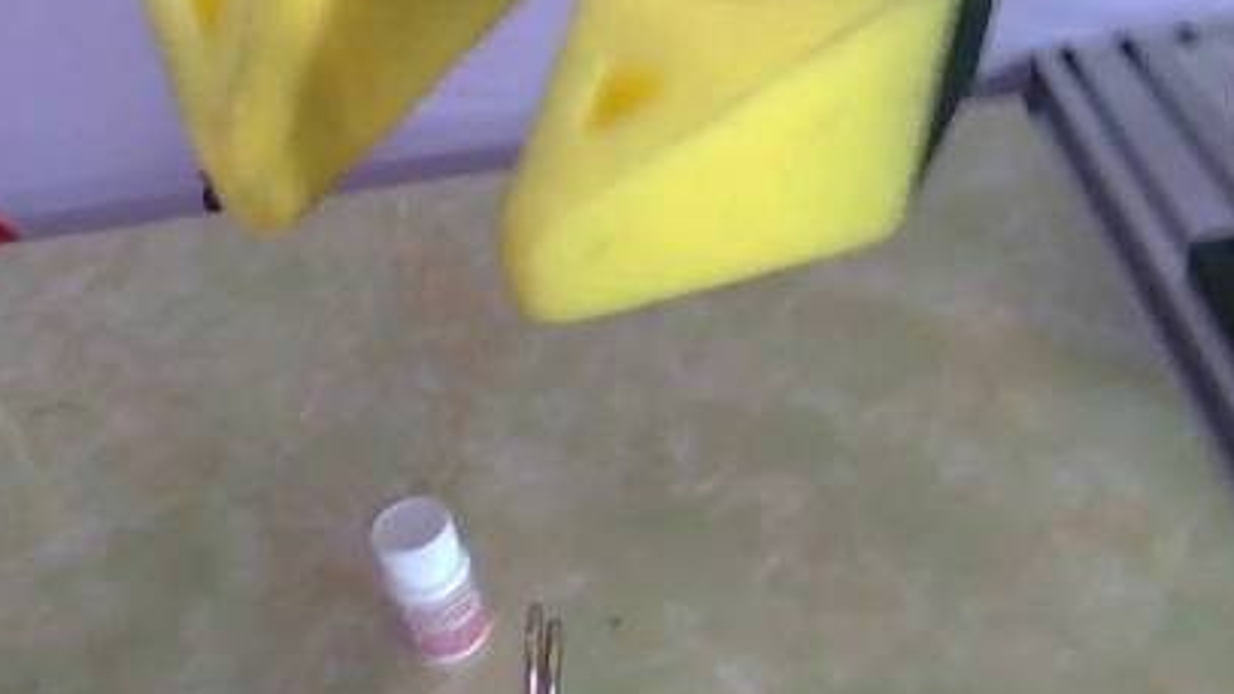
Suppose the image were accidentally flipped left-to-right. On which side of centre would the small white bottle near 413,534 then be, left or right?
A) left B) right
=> B
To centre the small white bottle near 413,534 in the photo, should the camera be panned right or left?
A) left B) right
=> A
